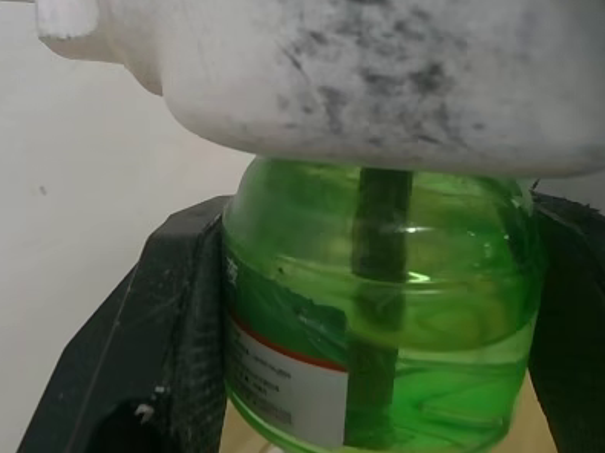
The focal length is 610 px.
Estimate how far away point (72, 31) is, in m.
0.07
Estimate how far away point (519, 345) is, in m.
0.07
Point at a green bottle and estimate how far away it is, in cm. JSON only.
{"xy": [382, 303], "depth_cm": 6.6}
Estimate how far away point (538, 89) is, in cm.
5.3
